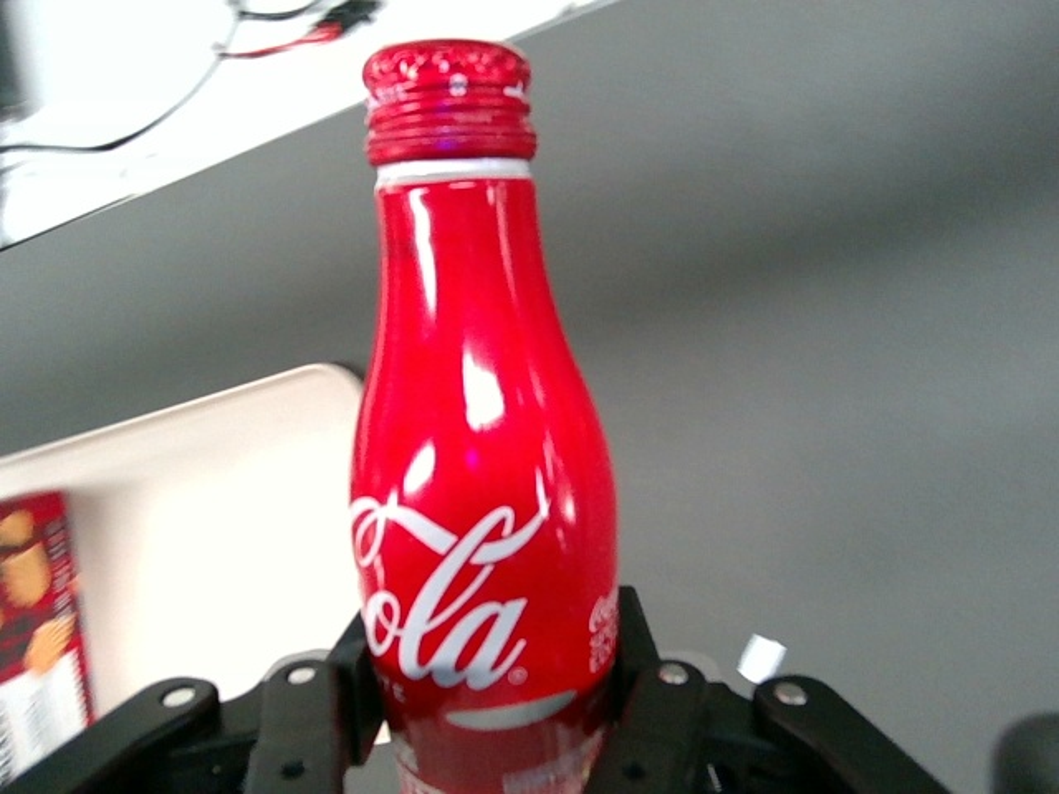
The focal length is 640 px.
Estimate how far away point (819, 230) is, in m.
0.389
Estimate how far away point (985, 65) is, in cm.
37.2
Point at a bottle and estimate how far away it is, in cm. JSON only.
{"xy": [483, 508], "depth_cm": 10.1}
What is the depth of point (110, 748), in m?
0.089
